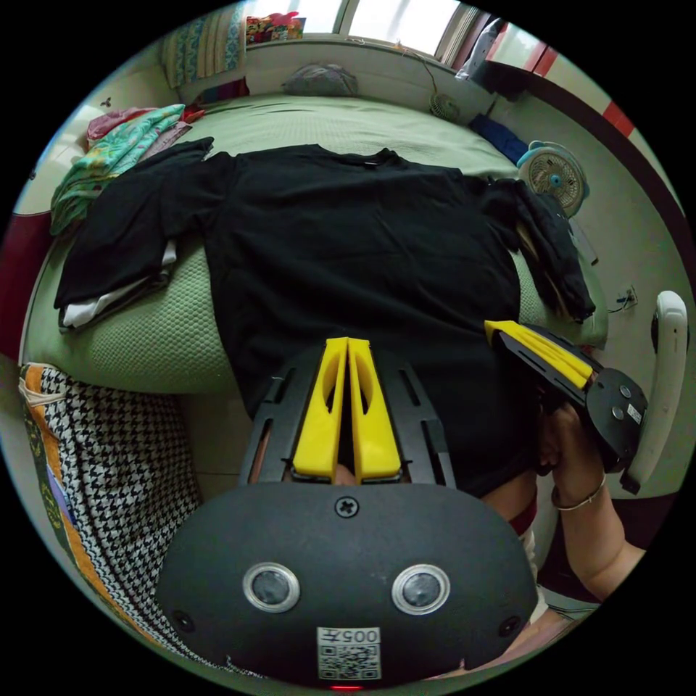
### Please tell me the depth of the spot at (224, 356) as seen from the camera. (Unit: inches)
8.8 inches.

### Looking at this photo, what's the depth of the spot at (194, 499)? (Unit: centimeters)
46.2 centimeters.

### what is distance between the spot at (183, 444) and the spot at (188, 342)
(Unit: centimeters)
56.1 centimeters.

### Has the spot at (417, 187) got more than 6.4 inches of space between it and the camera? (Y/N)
Y.

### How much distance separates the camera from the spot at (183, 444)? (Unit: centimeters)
50.1 centimeters.

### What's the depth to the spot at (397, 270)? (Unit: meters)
0.246 meters.

